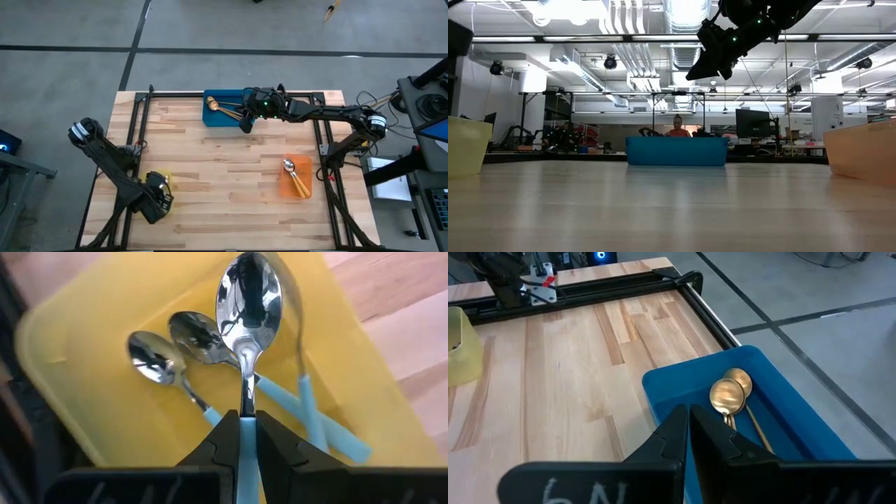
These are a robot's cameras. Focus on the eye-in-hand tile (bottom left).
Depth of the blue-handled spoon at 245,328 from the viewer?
Roughly 9.6 cm.
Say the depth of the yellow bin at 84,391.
Roughly 16.6 cm.
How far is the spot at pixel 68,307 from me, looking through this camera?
Roughly 15.6 cm.
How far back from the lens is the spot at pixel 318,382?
Roughly 15.3 cm.
